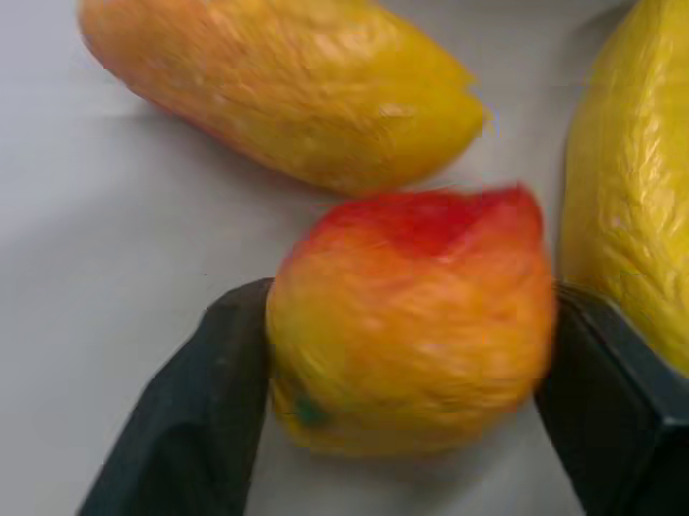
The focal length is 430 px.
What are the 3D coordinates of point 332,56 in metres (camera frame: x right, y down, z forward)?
(-0.002, -0.041, 0.086)

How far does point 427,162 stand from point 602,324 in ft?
0.163

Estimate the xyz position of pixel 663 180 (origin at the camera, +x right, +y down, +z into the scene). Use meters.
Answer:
(0.065, -0.016, 0.085)

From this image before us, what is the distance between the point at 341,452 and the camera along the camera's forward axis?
0.254ft

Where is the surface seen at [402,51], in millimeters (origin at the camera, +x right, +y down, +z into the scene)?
(12, -43, 87)

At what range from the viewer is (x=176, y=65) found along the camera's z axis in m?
0.098

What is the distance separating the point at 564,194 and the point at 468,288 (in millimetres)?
67

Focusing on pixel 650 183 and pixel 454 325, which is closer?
pixel 454 325

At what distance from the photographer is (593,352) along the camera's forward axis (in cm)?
6.4

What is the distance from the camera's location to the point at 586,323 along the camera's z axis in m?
0.068

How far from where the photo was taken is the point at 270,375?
7.7 centimetres

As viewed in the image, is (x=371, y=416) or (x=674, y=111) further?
(x=674, y=111)

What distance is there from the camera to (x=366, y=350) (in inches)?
2.39

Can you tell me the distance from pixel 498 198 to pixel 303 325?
40mm

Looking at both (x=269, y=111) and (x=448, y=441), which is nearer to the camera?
(x=448, y=441)

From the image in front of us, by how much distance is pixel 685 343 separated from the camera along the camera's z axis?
0.237ft

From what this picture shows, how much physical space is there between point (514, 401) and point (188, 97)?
96mm

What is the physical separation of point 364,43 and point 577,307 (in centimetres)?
6.5

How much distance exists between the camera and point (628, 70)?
0.101 m

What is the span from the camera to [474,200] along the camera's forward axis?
0.075m
